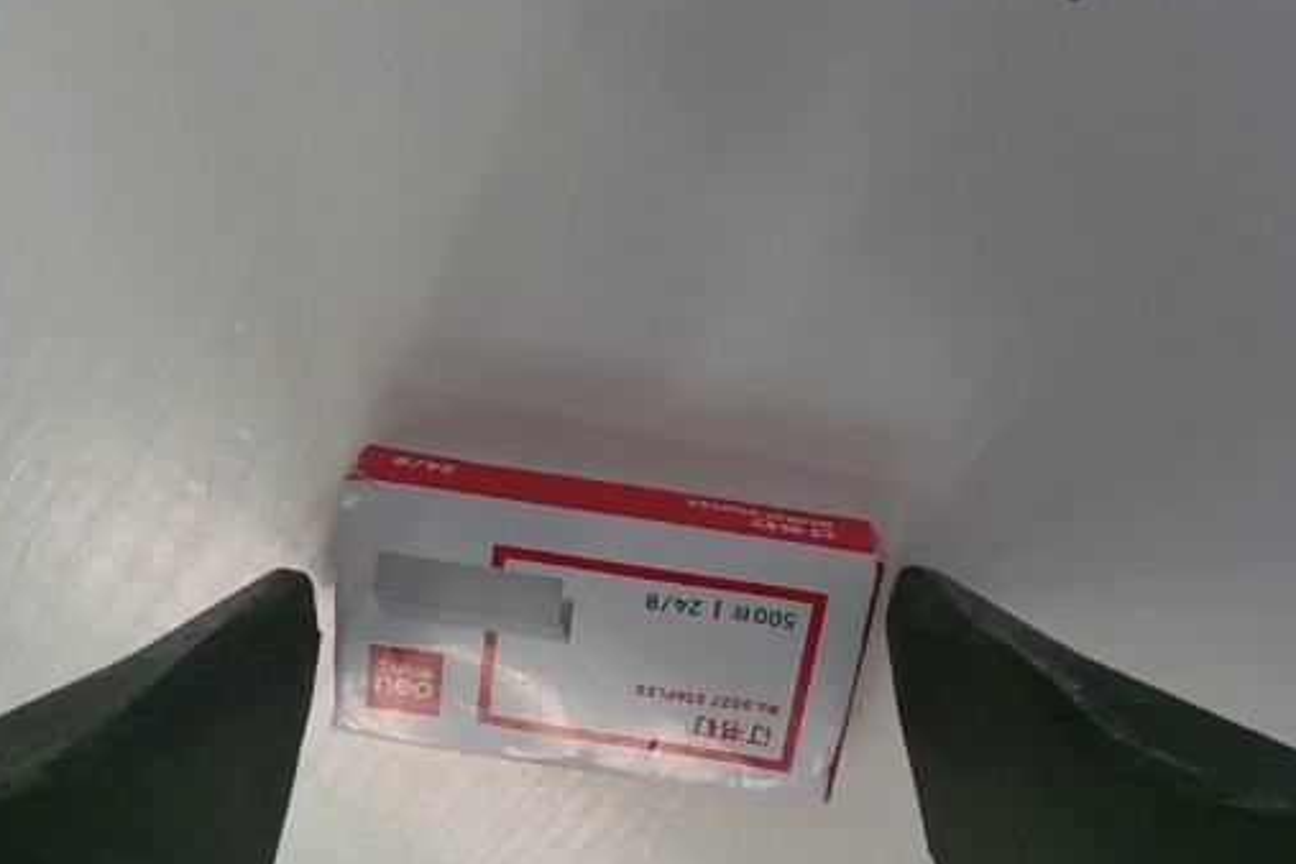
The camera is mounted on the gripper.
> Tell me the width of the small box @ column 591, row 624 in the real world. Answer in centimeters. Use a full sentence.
For the small box @ column 591, row 624, the width is 3.9 cm.
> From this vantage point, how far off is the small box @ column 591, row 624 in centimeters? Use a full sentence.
The camera depth at the small box @ column 591, row 624 is 14.5 cm.
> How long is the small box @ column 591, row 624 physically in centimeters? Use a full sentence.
The true length of the small box @ column 591, row 624, not its pixel size, is 6.9 cm.
